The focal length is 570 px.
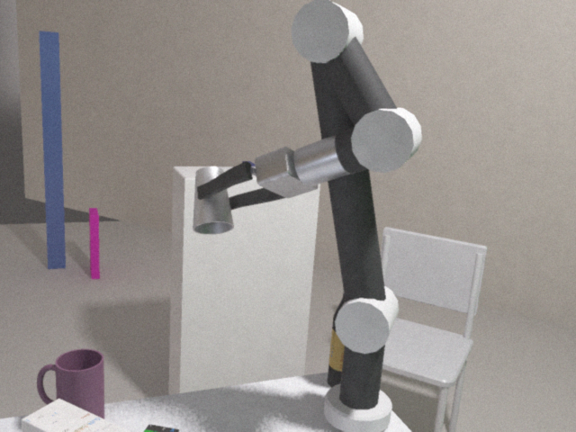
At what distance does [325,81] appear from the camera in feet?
2.837

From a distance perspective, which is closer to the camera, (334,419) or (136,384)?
(334,419)

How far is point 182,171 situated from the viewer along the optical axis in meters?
2.200

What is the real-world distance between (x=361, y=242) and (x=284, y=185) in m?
0.153

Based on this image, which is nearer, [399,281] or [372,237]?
[372,237]

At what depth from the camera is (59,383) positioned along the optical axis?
35.23 inches

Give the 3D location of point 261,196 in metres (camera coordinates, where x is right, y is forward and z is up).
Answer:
(-0.047, 1.012, 0.035)

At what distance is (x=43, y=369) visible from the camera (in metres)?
0.923

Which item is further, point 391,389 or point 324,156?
point 391,389

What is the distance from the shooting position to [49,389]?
100.83 inches

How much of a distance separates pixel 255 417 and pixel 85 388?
0.943 ft

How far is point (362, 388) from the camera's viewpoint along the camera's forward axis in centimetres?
95.5

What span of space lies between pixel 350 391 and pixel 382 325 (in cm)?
14.5

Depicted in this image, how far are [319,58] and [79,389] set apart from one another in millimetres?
629

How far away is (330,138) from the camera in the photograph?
0.873 meters

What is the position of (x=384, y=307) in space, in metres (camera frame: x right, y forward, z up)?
(0.157, 0.918, -0.148)

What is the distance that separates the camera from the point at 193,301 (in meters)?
2.209
